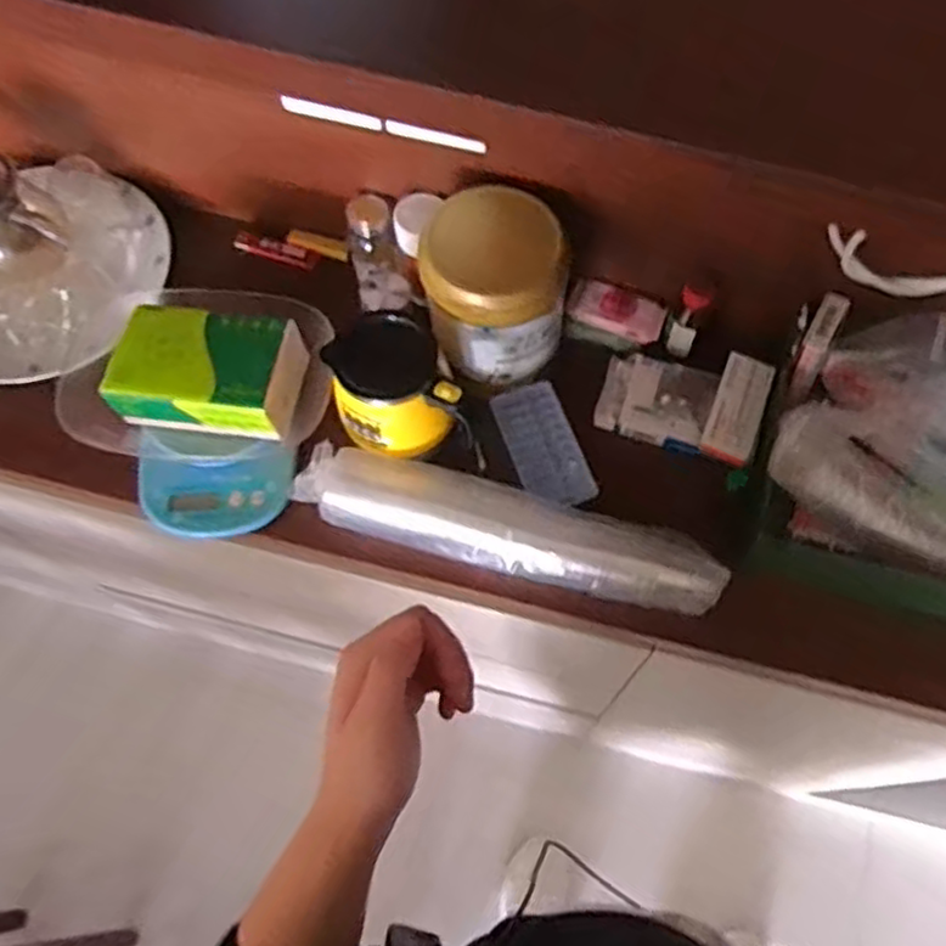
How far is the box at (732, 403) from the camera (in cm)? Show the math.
Edges: (756, 359), (722, 461)
Real size ≈ 10.1 cm
Size in the image = sqrt((756 - 722)^2 + (461 - 359)^2) = 108 px
Focal length ≈ 800 px
Depth = focal length * real size / size in the image = 800 * 10.1 / 108 = 74.8 cm
